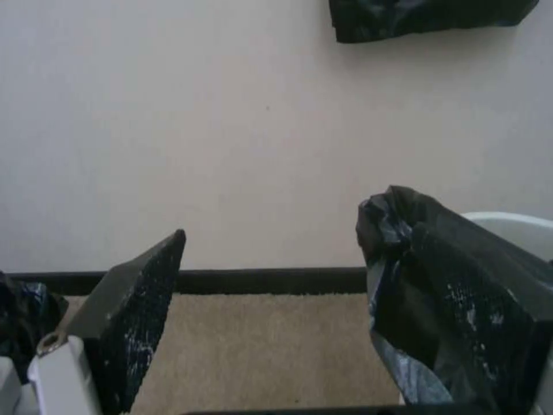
i need the depth for point (238,389)
(Unit: centimeters)
50.5 centimeters

Point (168,130) — depth? (Unit: centimeters)
50.0 centimeters

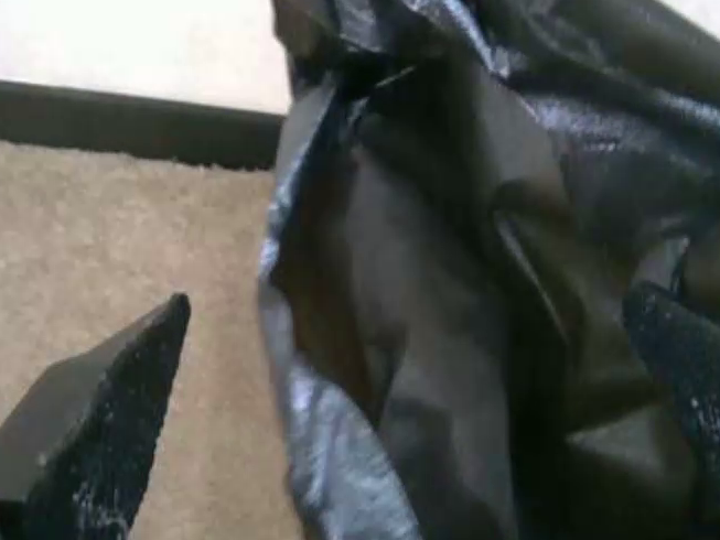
i need the depth for point (234,200)
(Unit: centimeters)
53.9 centimeters

Point (136,11) — depth? (Unit: centimeters)
44.9 centimeters

